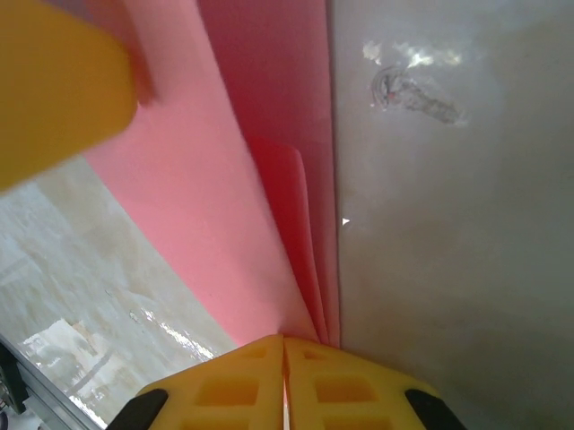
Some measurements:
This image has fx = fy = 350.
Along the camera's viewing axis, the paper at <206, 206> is 8.5 cm out.
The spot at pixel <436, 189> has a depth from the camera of 5.8 cm.
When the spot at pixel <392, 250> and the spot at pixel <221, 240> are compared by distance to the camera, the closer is the spot at pixel <392, 250>.
